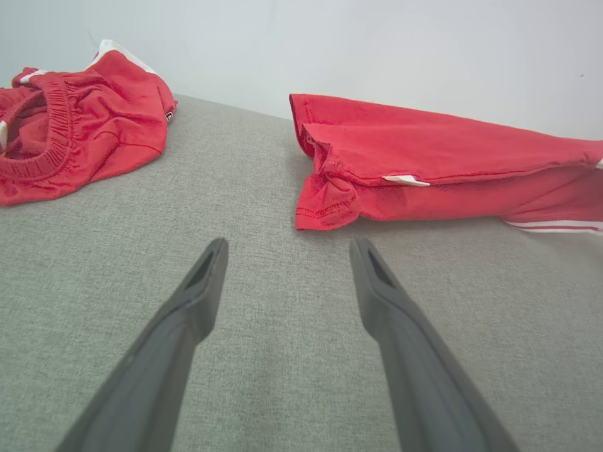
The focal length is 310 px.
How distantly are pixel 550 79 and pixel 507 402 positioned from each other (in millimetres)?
734

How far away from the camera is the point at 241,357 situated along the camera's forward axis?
0.173 meters

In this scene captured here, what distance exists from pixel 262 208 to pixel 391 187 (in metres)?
0.109

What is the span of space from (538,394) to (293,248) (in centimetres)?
20.0

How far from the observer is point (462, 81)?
64.7 centimetres

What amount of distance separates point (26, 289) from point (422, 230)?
1.015 feet

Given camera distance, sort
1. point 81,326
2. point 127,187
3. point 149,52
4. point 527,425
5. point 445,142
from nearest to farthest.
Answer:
point 81,326, point 527,425, point 127,187, point 445,142, point 149,52

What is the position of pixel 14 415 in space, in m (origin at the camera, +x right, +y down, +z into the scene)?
(-0.136, 0.090, 0.127)

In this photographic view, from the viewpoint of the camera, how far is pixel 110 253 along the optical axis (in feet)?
0.639

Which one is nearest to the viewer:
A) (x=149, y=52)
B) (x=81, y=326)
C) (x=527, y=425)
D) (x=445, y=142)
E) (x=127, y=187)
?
(x=81, y=326)

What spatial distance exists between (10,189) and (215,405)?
20.9cm

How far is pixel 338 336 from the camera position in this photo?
197mm

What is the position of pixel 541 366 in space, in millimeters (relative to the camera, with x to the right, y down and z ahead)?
(180, 105, 224)

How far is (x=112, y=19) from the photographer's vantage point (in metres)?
0.545

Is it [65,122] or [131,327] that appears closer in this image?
[131,327]

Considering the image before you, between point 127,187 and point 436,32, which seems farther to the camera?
point 436,32

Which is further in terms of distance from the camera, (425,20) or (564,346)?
(425,20)

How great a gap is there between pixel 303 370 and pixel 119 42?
2.221ft

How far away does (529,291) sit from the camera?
0.276 meters

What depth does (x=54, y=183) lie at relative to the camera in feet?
0.704

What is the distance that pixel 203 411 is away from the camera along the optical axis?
15.1 centimetres

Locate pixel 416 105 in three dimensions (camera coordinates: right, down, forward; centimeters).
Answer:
(24.6, -25.6, 66.7)

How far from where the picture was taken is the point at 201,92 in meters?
0.623
